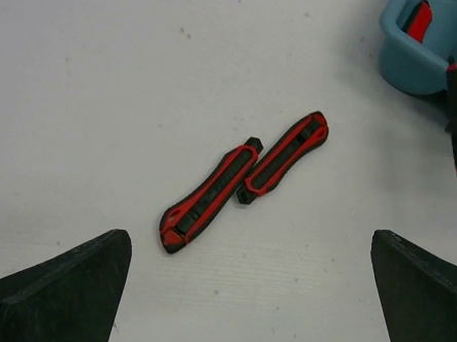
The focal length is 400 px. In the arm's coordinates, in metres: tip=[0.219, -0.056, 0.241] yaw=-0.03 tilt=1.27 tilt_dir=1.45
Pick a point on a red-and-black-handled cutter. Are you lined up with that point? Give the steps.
Red-and-black-handled cutter: at (184, 221)
Spot straight below the gripper: (184, 306)
Offset right in the image ≈ -0.007 m
Offset up in the image ≈ 0.077 m
Image right, in the arm's axes = (cos(yaw), sin(yaw)) = (cos(-0.03), sin(-0.03)) = (1.000, -0.030)
Image up, in the arm's axes = (-sin(yaw), cos(yaw)) = (0.030, 1.000)
Move = offset right * image right + offset up * image up = -0.007 * (1.000, -0.030) + 0.077 * (0.030, 1.000) = (-0.005, 0.077) m
Target = tip + move = (0.219, -0.056) + (-0.005, 0.077) = (0.214, 0.021) m
Length of the move = sqrt((-0.005)^2 + 0.077^2) = 0.077 m
Lined up (within 0.02 m)? 0.077 >= 0.02, so no
